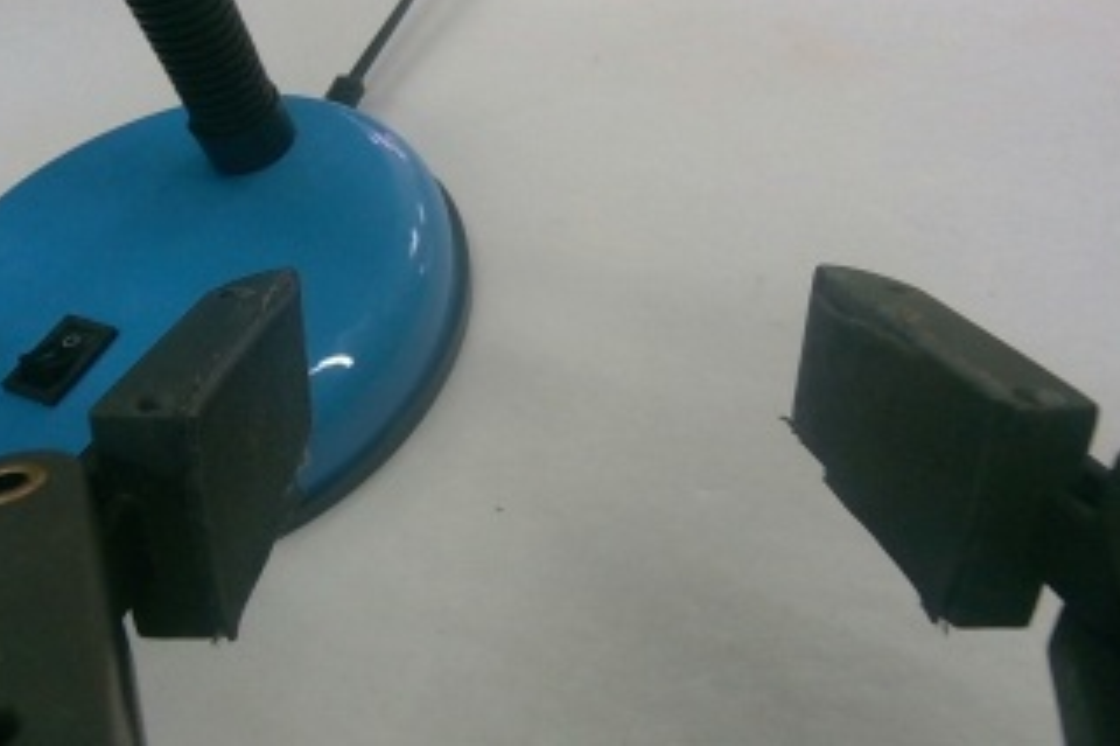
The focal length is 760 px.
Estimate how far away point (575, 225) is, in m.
0.205
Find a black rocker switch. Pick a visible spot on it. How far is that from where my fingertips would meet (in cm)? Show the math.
Where the fingertips would meet: at (559, 369), depth ≈ 11.2 cm
Black rocker switch: at (57, 358), depth ≈ 16.3 cm
Ahead = object depth - fingertip depth = 16.3 - 11.2 = 5.1 cm
Right of the fingertips ≈ -10.4 cm
Down from the fingertips ≈ 0.1 cm
Total distance = √(ahead² + right² + down²) = √(5.1² + (-10.4)² + 0.1²) = 11.6 cm
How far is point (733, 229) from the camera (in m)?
0.196
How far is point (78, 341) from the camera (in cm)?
16.6
